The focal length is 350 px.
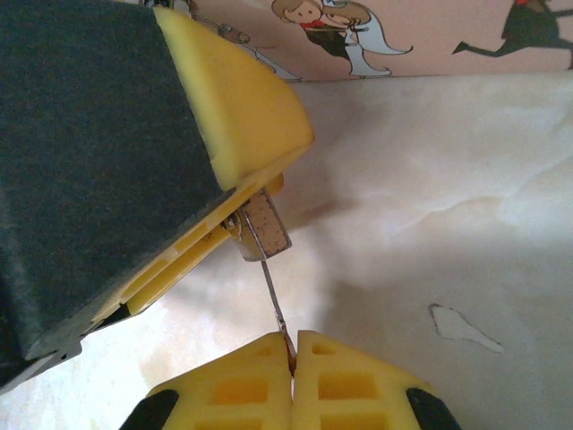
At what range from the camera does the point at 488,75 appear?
87 millimetres

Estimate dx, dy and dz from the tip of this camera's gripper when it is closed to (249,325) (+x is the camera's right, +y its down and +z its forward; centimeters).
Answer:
(-1.4, 0.3, 3.2)

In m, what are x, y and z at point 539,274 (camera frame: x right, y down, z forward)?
(0.052, 0.012, 0.072)

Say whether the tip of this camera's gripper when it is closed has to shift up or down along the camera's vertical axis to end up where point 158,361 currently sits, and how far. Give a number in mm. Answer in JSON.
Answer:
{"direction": "down", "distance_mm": 30}

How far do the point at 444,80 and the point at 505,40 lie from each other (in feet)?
0.08

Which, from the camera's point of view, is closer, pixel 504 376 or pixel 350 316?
pixel 504 376

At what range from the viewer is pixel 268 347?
8.2 cm

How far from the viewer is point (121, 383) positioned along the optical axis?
6.96 inches

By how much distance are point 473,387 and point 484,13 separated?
0.253 ft

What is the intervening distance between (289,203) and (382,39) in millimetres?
60

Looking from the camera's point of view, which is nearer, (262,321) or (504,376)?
(504,376)

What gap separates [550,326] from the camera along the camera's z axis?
2.74 inches

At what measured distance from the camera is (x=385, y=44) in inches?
3.33

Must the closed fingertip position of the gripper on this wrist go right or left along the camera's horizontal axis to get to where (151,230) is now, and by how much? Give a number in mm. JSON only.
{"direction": "left", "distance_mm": 21}

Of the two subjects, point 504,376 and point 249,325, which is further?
point 249,325

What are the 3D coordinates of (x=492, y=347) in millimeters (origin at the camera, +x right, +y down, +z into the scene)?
(44, 28, 75)

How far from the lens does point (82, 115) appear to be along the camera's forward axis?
52 millimetres

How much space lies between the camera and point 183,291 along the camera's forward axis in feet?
0.52

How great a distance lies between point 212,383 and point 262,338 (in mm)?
20

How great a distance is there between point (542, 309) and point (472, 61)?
0.190 feet

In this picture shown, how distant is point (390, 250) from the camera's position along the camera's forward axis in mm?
95

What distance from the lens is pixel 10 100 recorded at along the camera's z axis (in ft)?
0.16

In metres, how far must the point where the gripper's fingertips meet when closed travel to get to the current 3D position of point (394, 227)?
0.04

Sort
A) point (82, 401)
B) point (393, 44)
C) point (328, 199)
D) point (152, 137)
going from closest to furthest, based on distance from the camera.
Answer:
point (152, 137) < point (393, 44) < point (328, 199) < point (82, 401)

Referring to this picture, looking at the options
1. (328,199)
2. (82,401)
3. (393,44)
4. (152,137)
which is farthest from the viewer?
(82,401)

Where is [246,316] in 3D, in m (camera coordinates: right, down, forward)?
(-0.014, 0.035, 0.127)
